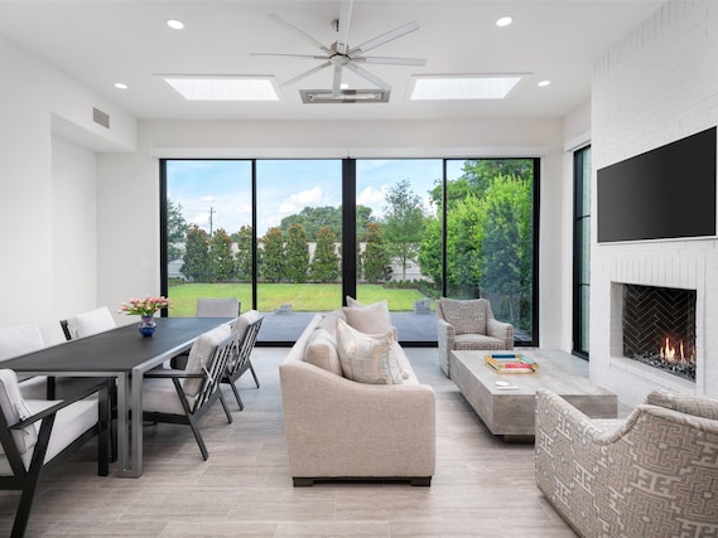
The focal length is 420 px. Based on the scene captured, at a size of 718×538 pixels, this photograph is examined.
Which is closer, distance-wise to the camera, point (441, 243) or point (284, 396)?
point (284, 396)

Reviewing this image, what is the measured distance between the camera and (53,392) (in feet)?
9.60

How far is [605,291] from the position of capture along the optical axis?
13.4ft

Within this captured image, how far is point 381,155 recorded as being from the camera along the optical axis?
595 cm

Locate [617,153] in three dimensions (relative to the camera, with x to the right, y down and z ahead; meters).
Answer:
(2.37, -1.06, 3.87)

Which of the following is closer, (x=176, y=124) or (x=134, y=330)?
(x=134, y=330)

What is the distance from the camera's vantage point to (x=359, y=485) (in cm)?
243

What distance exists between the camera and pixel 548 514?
2.17m

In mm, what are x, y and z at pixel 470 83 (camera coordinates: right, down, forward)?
(1341, -2241, 5104)

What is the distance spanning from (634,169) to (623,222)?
0.46 meters

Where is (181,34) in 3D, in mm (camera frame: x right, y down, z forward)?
(-1561, -2059, 3694)

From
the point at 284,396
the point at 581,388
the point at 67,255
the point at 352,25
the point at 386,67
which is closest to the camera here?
the point at 284,396

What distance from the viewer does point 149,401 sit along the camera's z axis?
2.75m

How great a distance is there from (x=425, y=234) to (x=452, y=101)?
6.10 feet

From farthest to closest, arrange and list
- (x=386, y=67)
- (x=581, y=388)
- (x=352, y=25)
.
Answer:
(x=386, y=67) > (x=352, y=25) > (x=581, y=388)

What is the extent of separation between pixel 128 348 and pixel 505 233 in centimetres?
503

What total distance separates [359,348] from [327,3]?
2625 millimetres

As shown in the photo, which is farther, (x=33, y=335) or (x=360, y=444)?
(x=33, y=335)

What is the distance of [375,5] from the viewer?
3.29m

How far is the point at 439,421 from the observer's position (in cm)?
339

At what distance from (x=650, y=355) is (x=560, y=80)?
302cm

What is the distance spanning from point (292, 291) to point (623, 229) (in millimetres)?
4242

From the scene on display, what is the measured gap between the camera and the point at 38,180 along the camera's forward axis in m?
4.11
